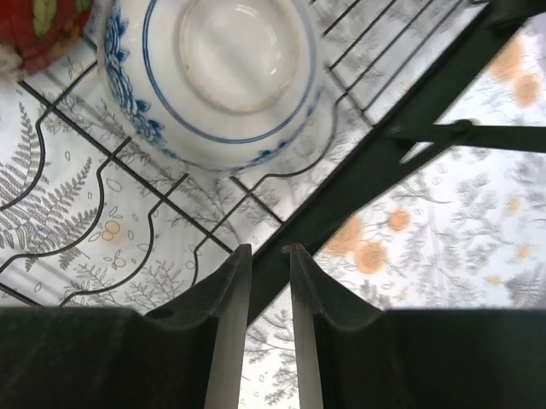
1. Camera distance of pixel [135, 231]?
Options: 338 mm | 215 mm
215 mm
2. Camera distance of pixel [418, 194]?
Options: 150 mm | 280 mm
280 mm
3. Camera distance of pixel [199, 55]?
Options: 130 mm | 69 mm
130 mm
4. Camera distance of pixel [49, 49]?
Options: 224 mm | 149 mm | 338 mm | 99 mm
149 mm
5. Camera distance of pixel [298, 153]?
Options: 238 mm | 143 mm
238 mm
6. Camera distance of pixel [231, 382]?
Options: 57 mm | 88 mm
88 mm
